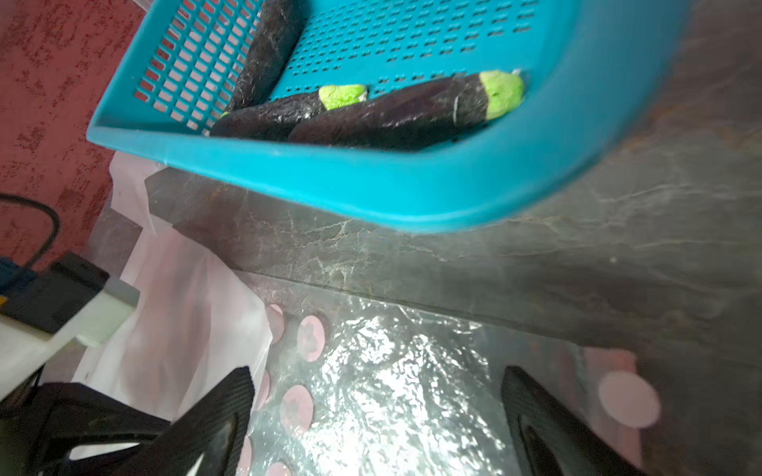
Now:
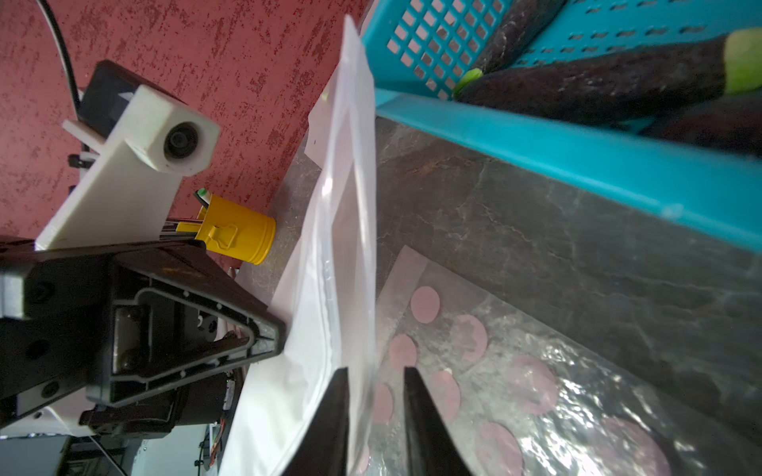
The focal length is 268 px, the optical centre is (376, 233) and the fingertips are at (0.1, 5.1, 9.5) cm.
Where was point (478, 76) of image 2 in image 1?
[223, 116]
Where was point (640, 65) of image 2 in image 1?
[289, 105]
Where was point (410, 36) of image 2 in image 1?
[159, 88]
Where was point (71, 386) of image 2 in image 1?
out of view
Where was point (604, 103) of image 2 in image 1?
[278, 129]
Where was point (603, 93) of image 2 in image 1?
[276, 123]
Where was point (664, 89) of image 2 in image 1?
[299, 117]
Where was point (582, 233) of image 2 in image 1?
[295, 212]
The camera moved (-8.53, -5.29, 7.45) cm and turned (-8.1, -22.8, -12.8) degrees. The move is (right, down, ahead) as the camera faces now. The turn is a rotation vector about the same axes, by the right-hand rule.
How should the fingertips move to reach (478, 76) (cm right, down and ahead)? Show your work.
Same point in image 1: (223, 116)
Lens distortion: small
Corrected for the turn = (223, 116) rotated by (8.1, 22.8, 12.8) degrees = (368, 65)
Disparity in x = 368 - 478 = -110 px
Pixels from centre = 368 - 376 = -8 px
Depth = (focal length × move right - pixels from centre × move ahead) / disparity = (268 × (-8.53) - (-8) × 7.45) / (-110) = (-2286.04 - (-59.6)) / (-110) = -2226.44 / (-110) = 20.2 cm
Right of the camera ≈ 7.8 cm
Down from the camera ≈ -11.0 cm
Offset = (right, down, depth) - fingertips = (7.8, -11.0, 20.2) - (0.1, 5.1, 9.5) = (7.7, -16.1, 10.7) cm
Between the fingers? no
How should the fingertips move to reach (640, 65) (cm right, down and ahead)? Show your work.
Same point in image 1: (289, 105)
Lens distortion: small
Corrected for the turn = (289, 105) rotated by (8.1, 22.8, 12.8) degrees = (432, 54)
Disparity in x = 432 - 640 = -208 px
Pixels from centre = 432 - 376 = 56 px
Depth = (focal length × move right - pixels from centre × move ahead) / disparity = (268 × (-8.53) - 56 × 7.45) / (-208) = (-2286.04 - 417.2) / (-208) = -2703.24 / (-208) = 13.0 cm
Right of the camera ≈ 12.9 cm
Down from the camera ≈ -7.6 cm
Offset = (right, down, depth) - fingertips = (12.9, -7.6, 13.0) - (0.1, 5.1, 9.5) = (12.8, -12.7, 3.5) cm
Between the fingers? no
